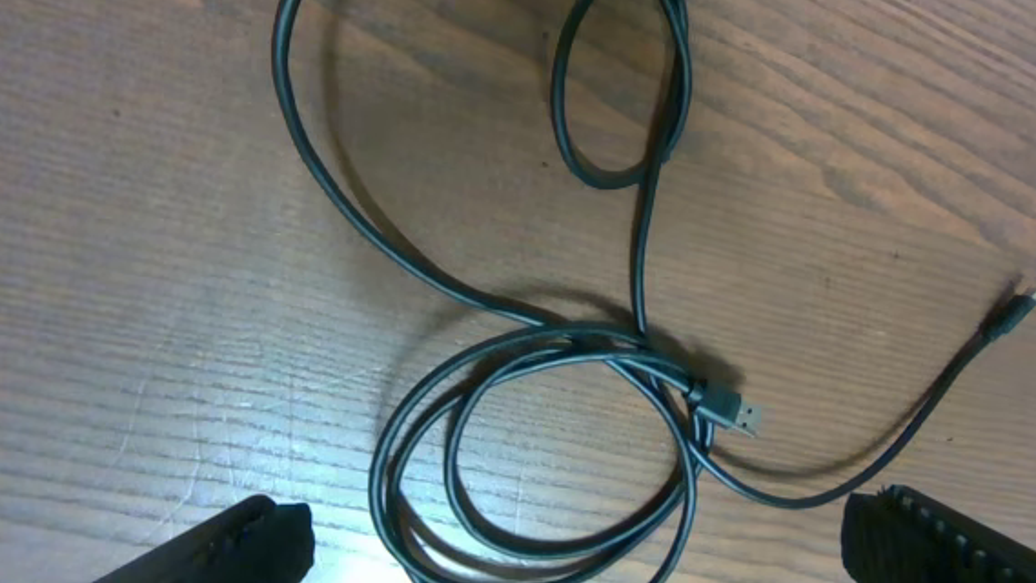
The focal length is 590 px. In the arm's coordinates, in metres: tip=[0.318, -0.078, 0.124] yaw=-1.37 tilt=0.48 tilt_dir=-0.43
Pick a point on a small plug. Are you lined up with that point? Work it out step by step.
Small plug: at (1011, 312)
Where the gripper would land: (470, 377)
Offset right in the picture ≈ 0.262 m
Offset up in the picture ≈ 0.022 m
Picture right, in the arm's axes = (cos(yaw), sin(yaw)) = (cos(-1.37), sin(-1.37)) = (0.199, -0.980)
Picture up, in the arm's axes = (-sin(yaw), cos(yaw)) = (0.980, 0.199)
Move = offset right × picture right + offset up × picture up = 0.262 × (0.199, -0.980) + 0.022 × (0.980, 0.199) = (0.074, -0.252) m
New position = tip + move = (0.318, -0.078) + (0.074, -0.252) = (0.392, -0.330) m
Length of the move = √(0.074² + (-0.252)²) = 0.263 m
Lined up (within 0.02 m)? 0.263 ≥ 0.02, so no
